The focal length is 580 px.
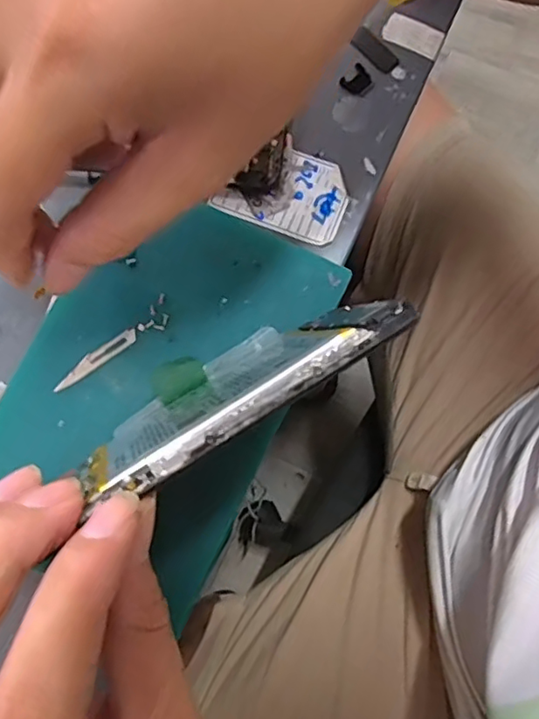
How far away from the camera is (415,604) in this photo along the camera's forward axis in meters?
0.46

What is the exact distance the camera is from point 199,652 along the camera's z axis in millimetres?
463

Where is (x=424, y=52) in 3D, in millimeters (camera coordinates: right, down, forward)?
(71, -146, 296)

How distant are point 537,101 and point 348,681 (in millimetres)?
1161

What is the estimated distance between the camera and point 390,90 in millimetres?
289

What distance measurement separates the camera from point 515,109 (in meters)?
1.23

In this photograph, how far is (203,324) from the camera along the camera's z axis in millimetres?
241

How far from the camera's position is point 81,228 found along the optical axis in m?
0.18

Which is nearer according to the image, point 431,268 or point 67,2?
point 67,2

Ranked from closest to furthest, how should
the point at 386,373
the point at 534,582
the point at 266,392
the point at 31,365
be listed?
the point at 266,392, the point at 31,365, the point at 534,582, the point at 386,373

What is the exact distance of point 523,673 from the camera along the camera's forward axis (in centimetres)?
32.7

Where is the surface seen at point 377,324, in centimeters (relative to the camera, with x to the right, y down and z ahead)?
(3.0, -1.0, 17.5)

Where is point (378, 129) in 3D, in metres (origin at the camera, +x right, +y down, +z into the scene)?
(0.048, -0.106, 0.283)

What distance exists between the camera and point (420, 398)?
0.52 m

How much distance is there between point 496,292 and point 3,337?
395mm

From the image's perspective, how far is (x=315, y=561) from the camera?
48.9cm

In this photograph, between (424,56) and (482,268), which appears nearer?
(424,56)

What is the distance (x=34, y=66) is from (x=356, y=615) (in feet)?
1.41

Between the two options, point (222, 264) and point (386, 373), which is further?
point (386, 373)

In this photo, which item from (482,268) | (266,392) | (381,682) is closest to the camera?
(266,392)

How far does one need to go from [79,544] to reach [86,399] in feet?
0.33

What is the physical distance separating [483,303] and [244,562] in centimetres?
62.5

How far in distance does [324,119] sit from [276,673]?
36.7cm
